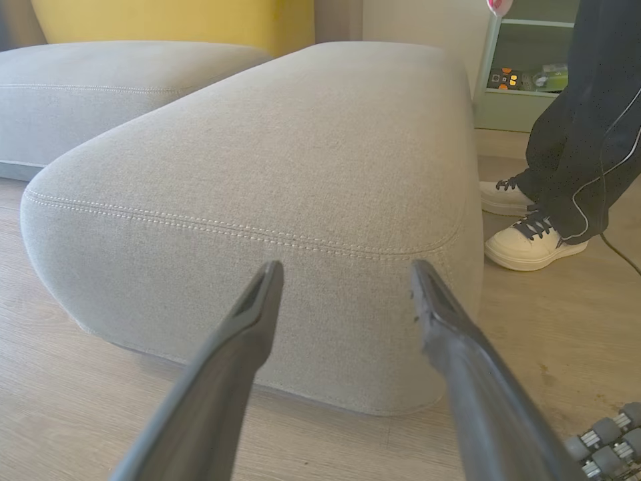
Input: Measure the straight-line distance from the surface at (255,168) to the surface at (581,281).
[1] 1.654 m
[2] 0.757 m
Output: 2
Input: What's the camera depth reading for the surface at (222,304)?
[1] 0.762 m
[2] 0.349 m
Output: 2
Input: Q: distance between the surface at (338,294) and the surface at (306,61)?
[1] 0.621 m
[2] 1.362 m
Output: 1
